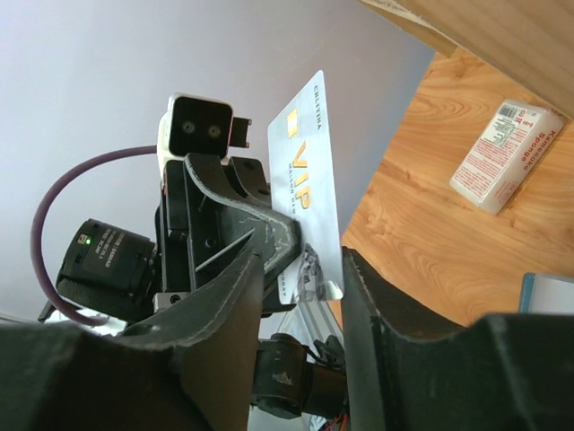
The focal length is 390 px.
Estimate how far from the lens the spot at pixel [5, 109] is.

24.0in

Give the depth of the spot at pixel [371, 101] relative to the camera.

27.7in

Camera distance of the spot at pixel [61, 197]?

26.2in

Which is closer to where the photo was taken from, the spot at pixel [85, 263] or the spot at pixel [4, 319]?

The spot at pixel [85, 263]

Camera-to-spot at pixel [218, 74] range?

25.6in

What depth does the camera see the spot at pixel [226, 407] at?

3.2in

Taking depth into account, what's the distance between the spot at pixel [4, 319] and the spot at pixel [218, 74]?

23.0in

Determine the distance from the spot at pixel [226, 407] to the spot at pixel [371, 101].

27.2in

